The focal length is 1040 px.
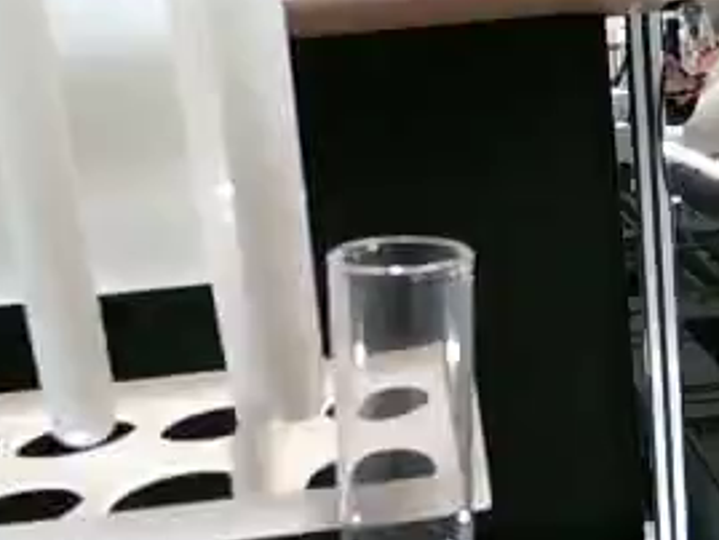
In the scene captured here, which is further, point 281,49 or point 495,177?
point 495,177

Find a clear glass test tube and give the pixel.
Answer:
[396, 525]

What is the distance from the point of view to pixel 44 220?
12.9 cm

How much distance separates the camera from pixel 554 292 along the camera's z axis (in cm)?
142.3

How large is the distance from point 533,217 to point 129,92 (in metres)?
1.263

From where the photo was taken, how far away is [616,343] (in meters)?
1.428

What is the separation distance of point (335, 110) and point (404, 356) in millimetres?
1288

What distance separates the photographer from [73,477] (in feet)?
0.598

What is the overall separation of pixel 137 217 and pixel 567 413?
133.7 cm

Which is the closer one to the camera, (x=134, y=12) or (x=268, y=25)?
(x=268, y=25)

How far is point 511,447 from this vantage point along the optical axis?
1.471 meters

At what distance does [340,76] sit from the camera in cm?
138.9

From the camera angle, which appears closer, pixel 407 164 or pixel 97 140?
pixel 97 140

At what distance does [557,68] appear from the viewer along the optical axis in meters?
1.365

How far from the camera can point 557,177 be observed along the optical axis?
139.3cm

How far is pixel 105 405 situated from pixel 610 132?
4.301 feet

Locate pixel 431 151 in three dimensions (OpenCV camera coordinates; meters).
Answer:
(0.099, -0.159, 1.399)

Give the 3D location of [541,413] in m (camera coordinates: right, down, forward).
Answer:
(0.260, 0.204, 1.458)
